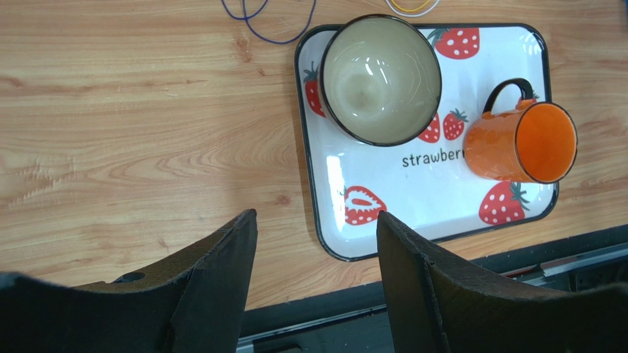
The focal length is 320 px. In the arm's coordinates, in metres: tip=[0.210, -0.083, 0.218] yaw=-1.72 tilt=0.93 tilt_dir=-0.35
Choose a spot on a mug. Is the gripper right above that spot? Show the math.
Mug: pixel (528, 152)
Where the gripper would land: (268, 201)
Offset right in the picture ≈ 0.318 m
Offset up in the picture ≈ 0.063 m
Picture right, in the arm's axes = (cos(yaw), sin(yaw)) = (cos(-1.72), sin(-1.72)) = (-0.149, -0.989)
Picture up, in the arm's axes = (-sin(yaw), cos(yaw)) = (0.989, -0.149)
Move = offset right × picture right + offset up × picture up = 0.318 × (-0.149, -0.989) + 0.063 × (0.989, -0.149) = (0.015, -0.324) m
New position = tip + move = (0.210, -0.083) + (0.015, -0.324) = (0.225, -0.407) m
Length of the move = √(0.015² + (-0.324)²) = 0.324 m
Lined up (within 0.02 m)? 0.324 ≥ 0.02, so no
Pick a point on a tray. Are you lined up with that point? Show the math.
Tray: pixel (408, 179)
Where the gripper would land: (268, 201)
Offset right in the picture ≈ 0.172 m
Offset up in the picture ≈ 0.027 m
Picture right, in the arm's axes = (cos(yaw), sin(yaw)) = (cos(-1.72), sin(-1.72)) = (-0.149, -0.989)
Picture up, in the arm's axes = (-sin(yaw), cos(yaw)) = (0.989, -0.149)
Move = offset right × picture right + offset up × picture up = 0.172 × (-0.149, -0.989) + 0.027 × (0.989, -0.149) = (0.001, -0.174) m
New position = tip + move = (0.210, -0.083) + (0.001, -0.174) = (0.211, -0.257) m
Length of the move = √(0.001² + (-0.174)²) = 0.174 m
Lined up (within 0.02 m)? 0.174 ≥ 0.02, so no
